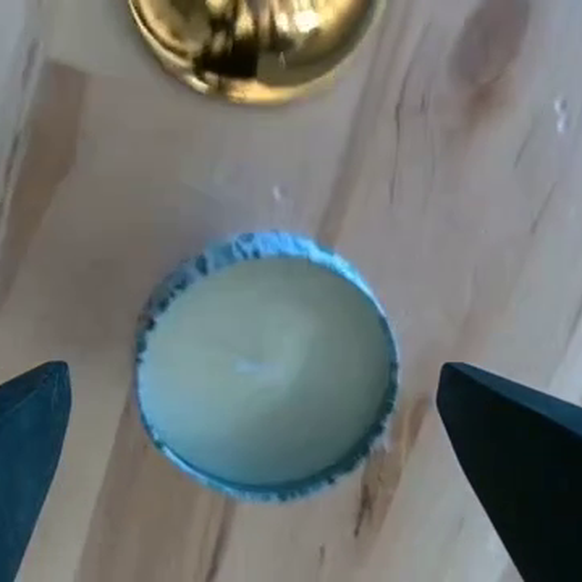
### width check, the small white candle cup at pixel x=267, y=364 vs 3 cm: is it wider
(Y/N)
Y

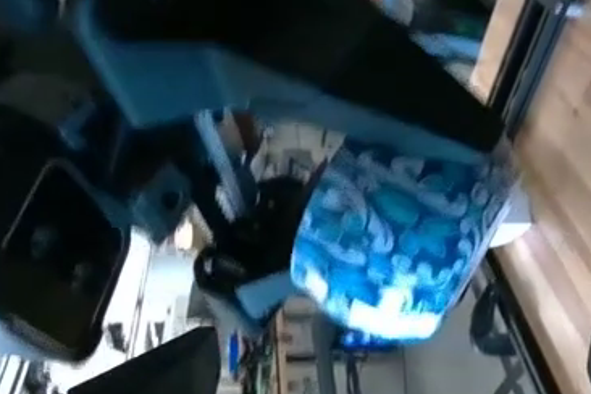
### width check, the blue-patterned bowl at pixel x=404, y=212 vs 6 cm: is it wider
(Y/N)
N

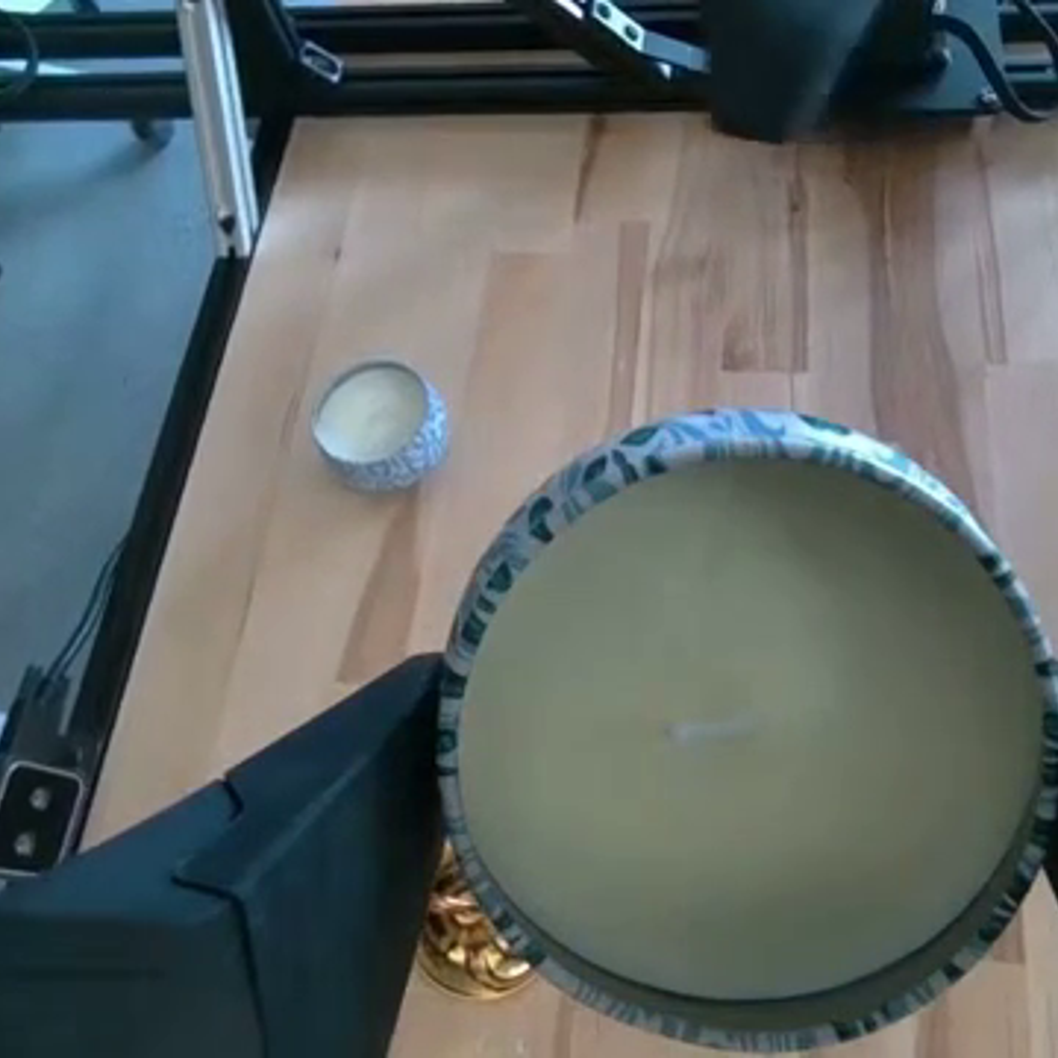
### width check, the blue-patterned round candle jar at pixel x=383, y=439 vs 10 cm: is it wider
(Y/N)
N

